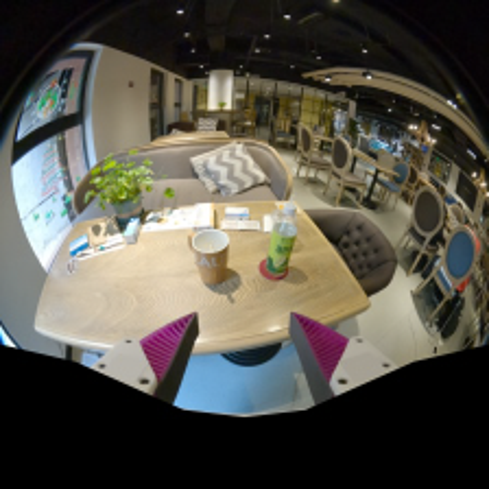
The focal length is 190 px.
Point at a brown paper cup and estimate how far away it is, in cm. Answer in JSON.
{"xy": [210, 256], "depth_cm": 42.7}
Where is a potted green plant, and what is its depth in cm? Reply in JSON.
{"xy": [123, 184], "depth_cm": 56.4}
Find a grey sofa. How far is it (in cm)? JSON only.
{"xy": [177, 162], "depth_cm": 149.4}
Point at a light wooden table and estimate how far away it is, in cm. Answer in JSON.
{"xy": [153, 293], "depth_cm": 46.2}
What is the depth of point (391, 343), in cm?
94.6
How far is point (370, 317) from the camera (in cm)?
115.6
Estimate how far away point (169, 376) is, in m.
0.07
